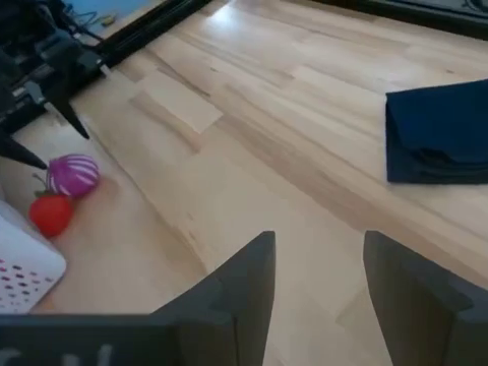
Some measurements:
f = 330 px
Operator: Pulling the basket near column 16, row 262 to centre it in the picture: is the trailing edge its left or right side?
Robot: left
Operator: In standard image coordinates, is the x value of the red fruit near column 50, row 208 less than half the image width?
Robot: yes
